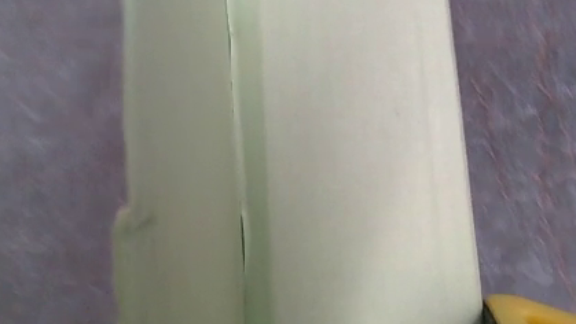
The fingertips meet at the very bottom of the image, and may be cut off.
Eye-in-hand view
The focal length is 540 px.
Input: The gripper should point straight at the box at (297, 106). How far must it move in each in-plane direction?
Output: 0.4 inches to the left, then 1.5 inches up.
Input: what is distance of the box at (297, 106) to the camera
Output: Around 3.1 inches.
